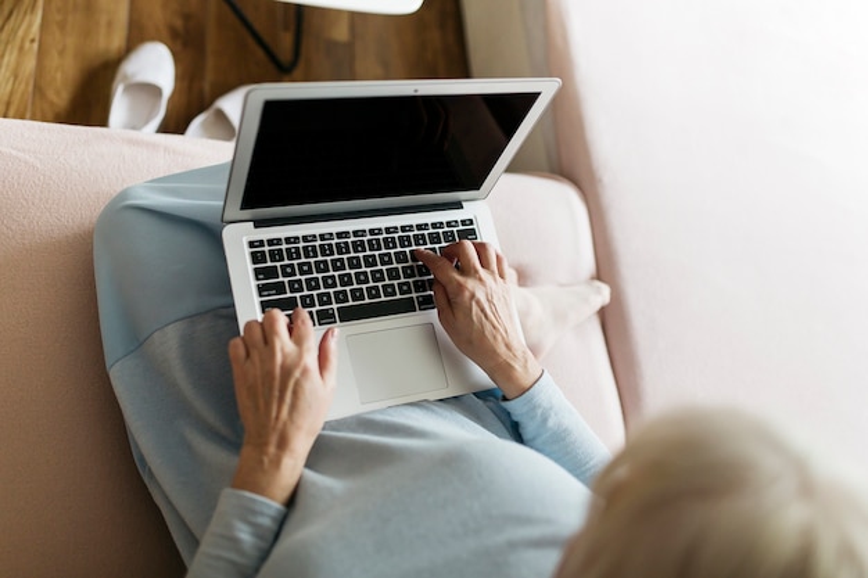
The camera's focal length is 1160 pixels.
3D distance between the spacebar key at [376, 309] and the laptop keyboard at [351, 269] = 0.05 m
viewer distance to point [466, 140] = 1.32 m
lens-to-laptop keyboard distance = 1.34 m
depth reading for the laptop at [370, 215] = 1.38 m
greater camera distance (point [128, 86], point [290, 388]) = point [128, 86]
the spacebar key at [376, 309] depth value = 1.34 m
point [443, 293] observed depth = 1.36 m
